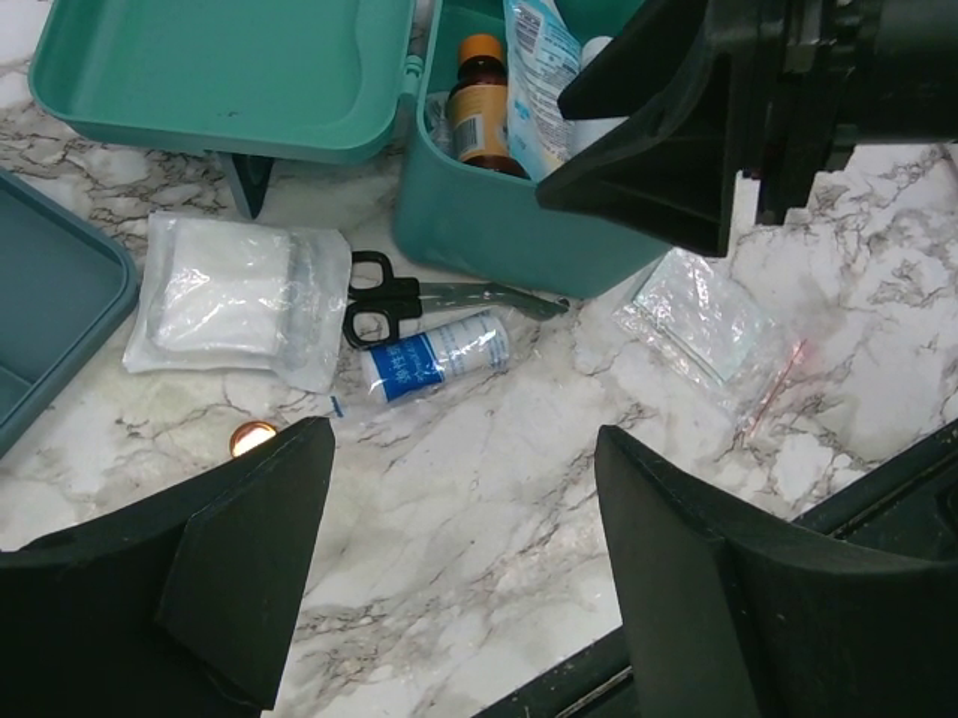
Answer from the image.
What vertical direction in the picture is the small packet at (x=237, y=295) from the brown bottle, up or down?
Down
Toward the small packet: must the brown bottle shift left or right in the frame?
Left
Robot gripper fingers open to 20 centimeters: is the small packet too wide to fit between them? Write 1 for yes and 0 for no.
0
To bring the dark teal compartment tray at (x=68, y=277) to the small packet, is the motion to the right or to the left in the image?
Right
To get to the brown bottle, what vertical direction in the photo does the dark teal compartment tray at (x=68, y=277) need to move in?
Up
